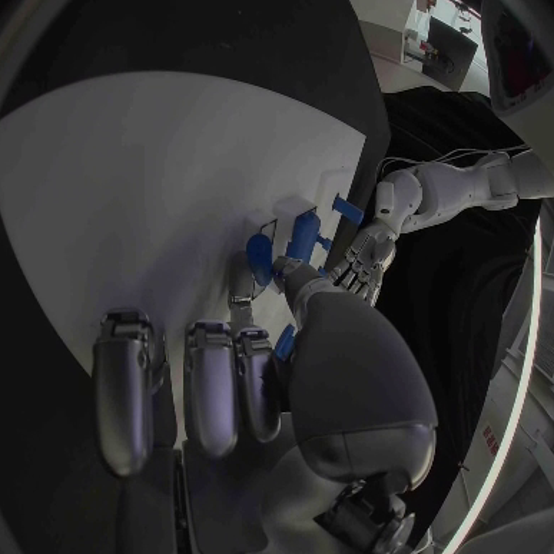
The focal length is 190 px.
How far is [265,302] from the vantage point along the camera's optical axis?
219 millimetres

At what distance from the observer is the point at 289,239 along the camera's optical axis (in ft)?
0.522

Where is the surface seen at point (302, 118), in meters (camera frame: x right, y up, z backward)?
(0.019, 0.098, -0.130)

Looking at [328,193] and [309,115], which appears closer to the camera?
[309,115]

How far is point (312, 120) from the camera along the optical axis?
0.469ft

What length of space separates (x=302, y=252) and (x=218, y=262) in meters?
0.074

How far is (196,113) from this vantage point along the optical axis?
0.223 feet

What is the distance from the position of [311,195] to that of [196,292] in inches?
5.69

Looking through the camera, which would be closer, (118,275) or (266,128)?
(118,275)

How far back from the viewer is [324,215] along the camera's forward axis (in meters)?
0.248

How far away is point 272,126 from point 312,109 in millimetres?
54

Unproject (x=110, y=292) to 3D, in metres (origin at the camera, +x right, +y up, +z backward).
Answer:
(-0.070, -0.003, -0.063)

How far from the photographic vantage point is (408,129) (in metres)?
0.999

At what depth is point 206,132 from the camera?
0.076 metres

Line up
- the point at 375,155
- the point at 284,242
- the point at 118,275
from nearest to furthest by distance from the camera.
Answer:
the point at 118,275
the point at 284,242
the point at 375,155

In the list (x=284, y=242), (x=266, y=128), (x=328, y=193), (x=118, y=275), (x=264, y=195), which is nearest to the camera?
(x=118, y=275)

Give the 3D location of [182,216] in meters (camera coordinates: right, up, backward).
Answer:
(-0.045, 0.024, -0.085)

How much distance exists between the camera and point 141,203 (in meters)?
0.064

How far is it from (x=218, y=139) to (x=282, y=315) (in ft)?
0.798

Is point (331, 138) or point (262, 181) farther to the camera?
point (331, 138)

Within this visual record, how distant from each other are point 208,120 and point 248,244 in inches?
2.56

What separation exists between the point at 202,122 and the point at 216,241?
5.5 cm

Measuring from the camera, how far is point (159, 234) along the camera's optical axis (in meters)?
0.077
